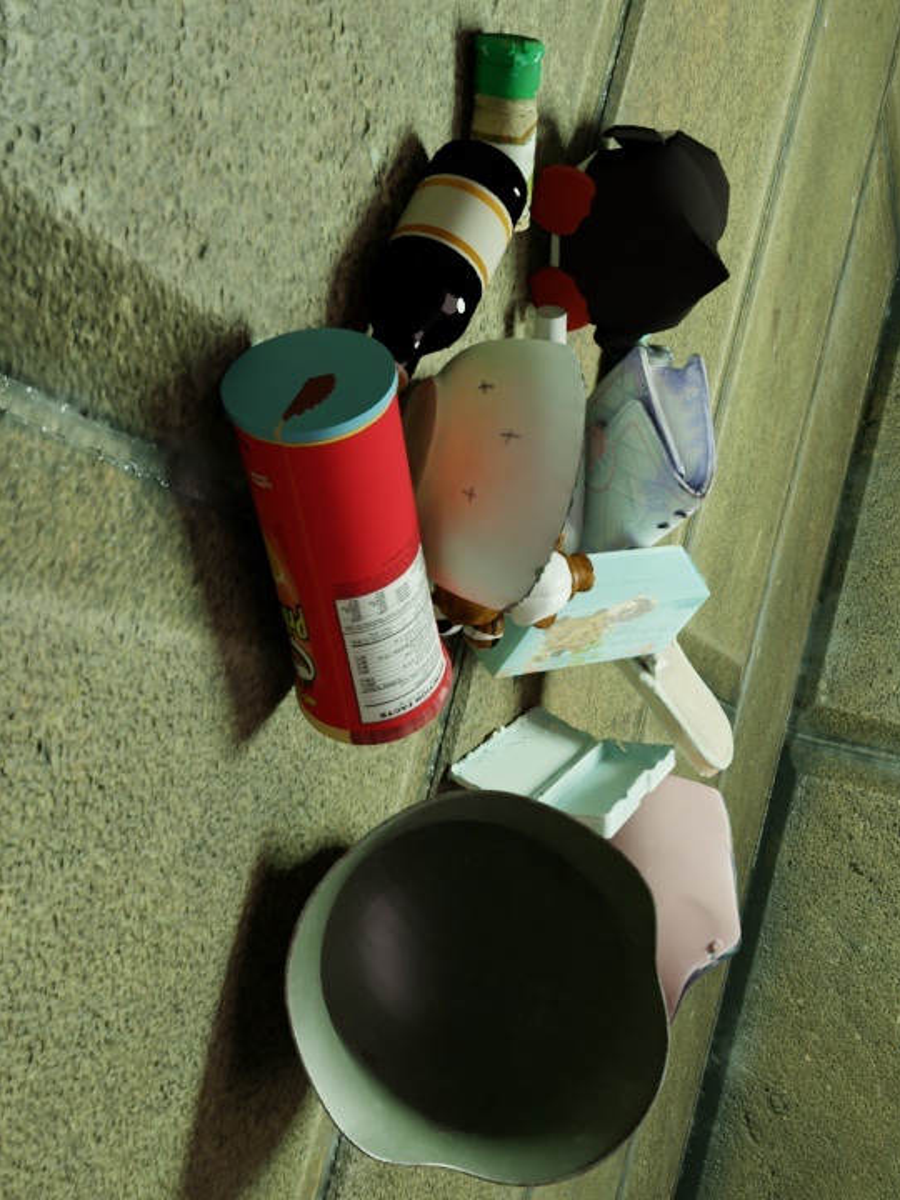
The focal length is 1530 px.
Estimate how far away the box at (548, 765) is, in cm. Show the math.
Edge pixels: (450, 776), (675, 758)
True size across the line of sight ≈ 17.8 cm
Size in pixels = √((675 − 450)² + (776 − 758)²) = 226 px
Distance = focal length × true size ÷ size in pixels = 1530 × 17.8 ÷ 226 = 120.5 cm
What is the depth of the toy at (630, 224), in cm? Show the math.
Edge pixels: (627, 124), (627, 349)
True size across the line of sight ≈ 16.2 cm
Size in pixels = 349 − 124 = 225 px
Distance = focal length × true size ÷ size in pixels = 1530 × 16.2 ÷ 225 = 110.2 cm
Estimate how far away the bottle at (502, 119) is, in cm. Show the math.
Edge pixels: (532, 37), (516, 228)
True size across the line of sight ≈ 11.4 cm
Size in pixels = √((532 − 516)² + (228 − 37)²) = 192 px
Distance = focal length × true size ÷ size in pixels = 1530 × 11.4 ÷ 192 = 90.8 cm
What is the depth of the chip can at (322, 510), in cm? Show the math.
Edge pixels: (296, 331), (398, 739)
True size across the line of sight ≈ 21.4 cm
Size in pixels = √((398 − 296)² + (739 − 331)²) = 421 px
Distance = focal length × true size ÷ size in pixels = 1530 × 21.4 ÷ 421 = 77.8 cm
